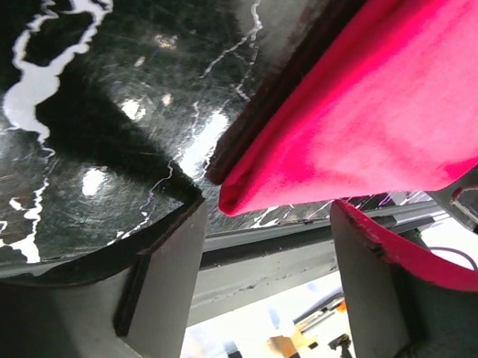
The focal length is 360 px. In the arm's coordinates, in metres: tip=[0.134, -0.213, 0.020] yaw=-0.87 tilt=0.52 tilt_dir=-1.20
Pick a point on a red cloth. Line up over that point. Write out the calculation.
Red cloth: at (448, 57)
Where the gripper would land: (263, 202)
Error right in the image ≈ 0.080 m
Error up in the image ≈ 0.045 m
Image right, in the arm's axes = (cos(yaw), sin(yaw)) = (cos(-0.87), sin(-0.87)) = (0.645, -0.764)
Image up, in the arm's axes = (-sin(yaw), cos(yaw)) = (0.764, 0.645)
Move = error right × image right + error up × image up = 0.080 × (0.645, -0.764) + 0.045 × (0.764, 0.645) = (0.086, -0.032) m
New position = tip + move = (0.134, -0.213) + (0.086, -0.032) = (0.220, -0.245) m
Length of the move = √(0.086² + (-0.032)²) = 0.092 m
Lined up to begin with (within 0.02 m)? 0.092 ≥ 0.02, so no
